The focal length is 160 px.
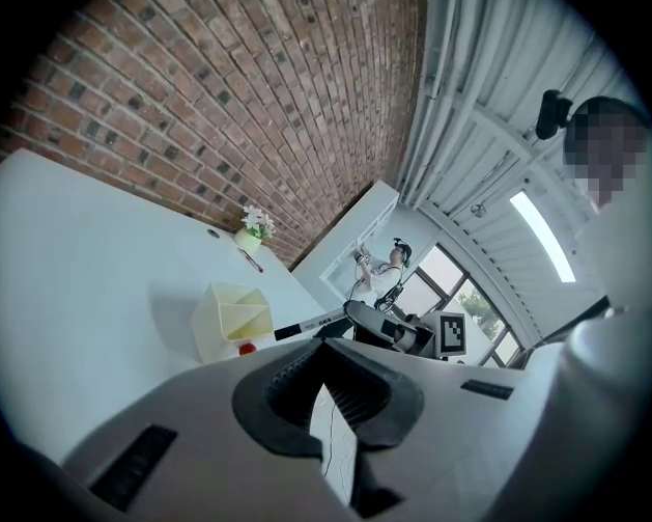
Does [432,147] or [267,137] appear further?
[432,147]

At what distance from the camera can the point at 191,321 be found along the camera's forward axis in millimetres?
220

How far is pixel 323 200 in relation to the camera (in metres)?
1.179

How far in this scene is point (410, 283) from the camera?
2.674m

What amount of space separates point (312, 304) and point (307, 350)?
28.66 inches

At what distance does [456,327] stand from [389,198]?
1.512 m

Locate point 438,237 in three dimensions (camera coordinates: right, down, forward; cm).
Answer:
(202.4, -43.1, 242.8)

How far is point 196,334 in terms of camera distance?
20.6 centimetres

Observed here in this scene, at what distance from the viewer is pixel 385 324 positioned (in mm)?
190

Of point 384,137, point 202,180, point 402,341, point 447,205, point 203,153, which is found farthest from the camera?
point 447,205

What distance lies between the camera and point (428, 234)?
2.454 metres

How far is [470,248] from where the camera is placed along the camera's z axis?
2.178 m

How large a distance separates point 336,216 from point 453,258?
251.5 cm

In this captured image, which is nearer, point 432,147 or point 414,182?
point 432,147

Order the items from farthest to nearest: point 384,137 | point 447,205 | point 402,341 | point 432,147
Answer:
1. point 447,205
2. point 432,147
3. point 384,137
4. point 402,341

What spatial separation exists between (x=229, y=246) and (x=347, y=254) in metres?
1.242

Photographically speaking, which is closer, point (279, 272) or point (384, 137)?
point (279, 272)

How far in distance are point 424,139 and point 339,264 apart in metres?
1.672

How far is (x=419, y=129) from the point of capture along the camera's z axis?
117.2 cm

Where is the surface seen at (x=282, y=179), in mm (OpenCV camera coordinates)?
(-225, -424, 738)

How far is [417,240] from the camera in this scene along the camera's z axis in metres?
2.491

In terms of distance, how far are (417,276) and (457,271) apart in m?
0.842

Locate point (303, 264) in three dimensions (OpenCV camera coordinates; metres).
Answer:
(-0.228, 0.031, 1.542)
